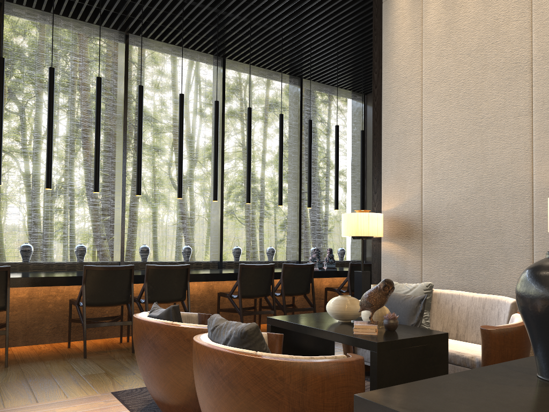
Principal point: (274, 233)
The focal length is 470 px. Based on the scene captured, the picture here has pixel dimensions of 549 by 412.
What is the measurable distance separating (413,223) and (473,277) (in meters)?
0.74

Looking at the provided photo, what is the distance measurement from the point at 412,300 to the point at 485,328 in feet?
2.51

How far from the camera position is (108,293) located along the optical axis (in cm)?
444

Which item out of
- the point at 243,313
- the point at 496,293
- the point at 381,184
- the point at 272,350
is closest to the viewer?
the point at 272,350

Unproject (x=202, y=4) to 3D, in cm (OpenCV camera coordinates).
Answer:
(-89, -284, 586)

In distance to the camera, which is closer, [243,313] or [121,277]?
[121,277]

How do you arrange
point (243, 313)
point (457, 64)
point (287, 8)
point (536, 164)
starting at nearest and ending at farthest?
point (536, 164) → point (457, 64) → point (243, 313) → point (287, 8)

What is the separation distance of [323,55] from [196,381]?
6.39m

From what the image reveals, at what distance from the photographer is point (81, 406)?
294cm

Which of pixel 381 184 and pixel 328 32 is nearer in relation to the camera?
pixel 381 184

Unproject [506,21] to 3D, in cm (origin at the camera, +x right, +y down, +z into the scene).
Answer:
(173, -158, 353)

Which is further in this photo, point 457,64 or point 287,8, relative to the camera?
point 287,8

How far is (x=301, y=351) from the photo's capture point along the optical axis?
3378 mm

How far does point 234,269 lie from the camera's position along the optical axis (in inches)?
265

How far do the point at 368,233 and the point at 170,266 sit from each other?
6.40 feet

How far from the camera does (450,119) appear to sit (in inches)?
154

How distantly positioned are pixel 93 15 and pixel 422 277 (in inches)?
211

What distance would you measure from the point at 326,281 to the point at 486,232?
3.42 meters

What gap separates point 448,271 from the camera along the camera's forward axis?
389 cm

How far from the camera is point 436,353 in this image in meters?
2.67

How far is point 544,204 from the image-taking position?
10.7ft

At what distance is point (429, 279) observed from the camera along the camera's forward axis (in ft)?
13.3

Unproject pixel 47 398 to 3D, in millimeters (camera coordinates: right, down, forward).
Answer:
(-1472, 1069, 3083)
